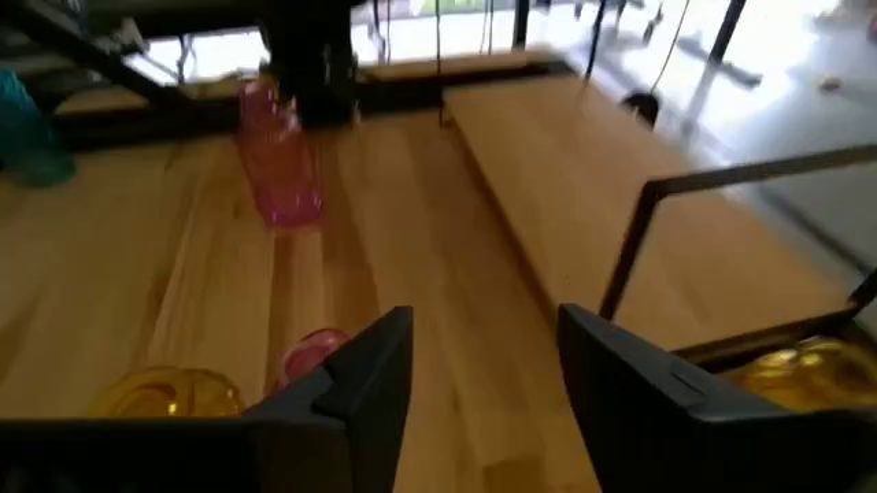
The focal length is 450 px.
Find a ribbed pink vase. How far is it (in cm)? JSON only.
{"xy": [272, 143], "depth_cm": 38.5}
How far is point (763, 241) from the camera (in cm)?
34.8
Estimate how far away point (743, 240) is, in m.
0.348
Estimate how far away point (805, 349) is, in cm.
21.5
